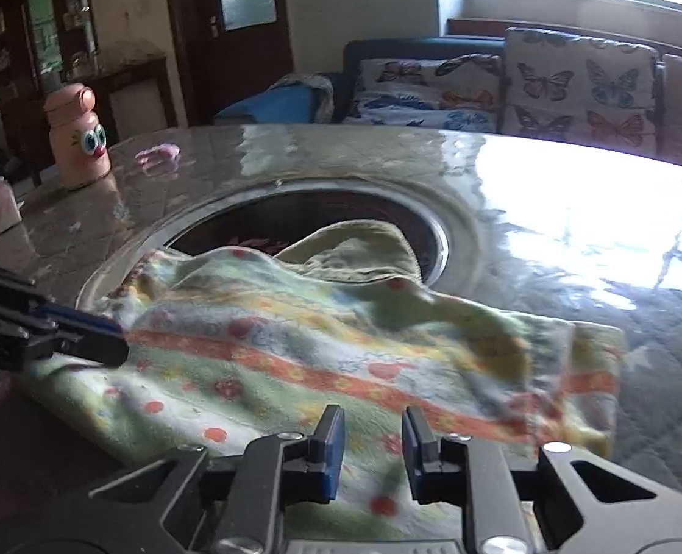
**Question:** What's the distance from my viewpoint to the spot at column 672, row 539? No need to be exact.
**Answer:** 4 centimeters.

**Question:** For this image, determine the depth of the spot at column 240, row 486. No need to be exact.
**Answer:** 7 centimeters.

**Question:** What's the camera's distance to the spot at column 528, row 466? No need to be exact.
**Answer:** 8 centimeters.

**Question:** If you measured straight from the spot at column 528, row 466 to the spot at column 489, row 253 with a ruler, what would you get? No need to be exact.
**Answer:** 24 centimeters.

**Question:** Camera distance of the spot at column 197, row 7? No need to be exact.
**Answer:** 249 centimeters.

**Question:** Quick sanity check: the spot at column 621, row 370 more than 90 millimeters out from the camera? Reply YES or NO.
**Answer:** YES.

